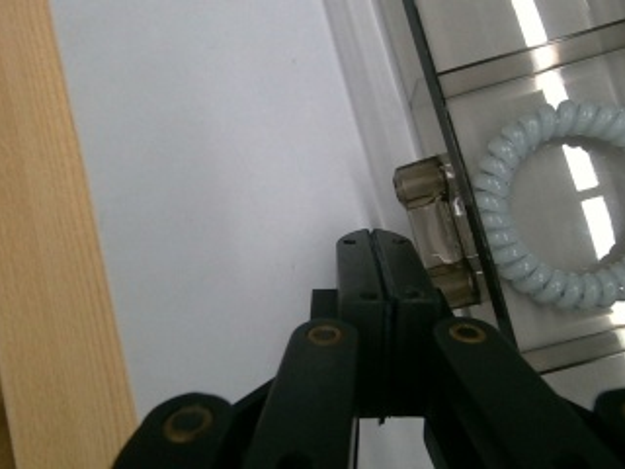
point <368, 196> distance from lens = 11.6 cm
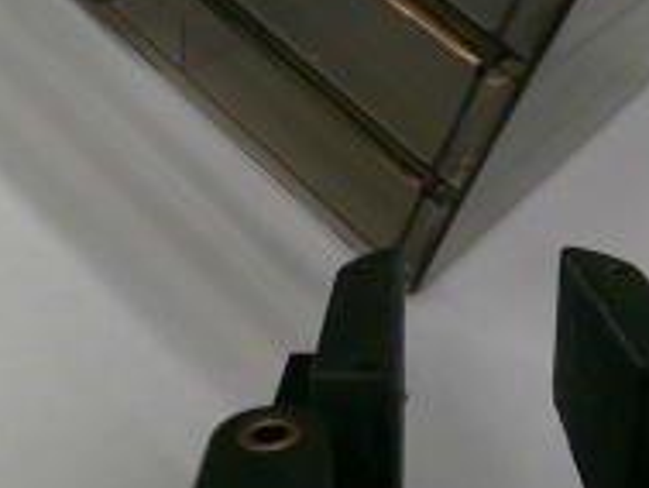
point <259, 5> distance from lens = 15.5 cm
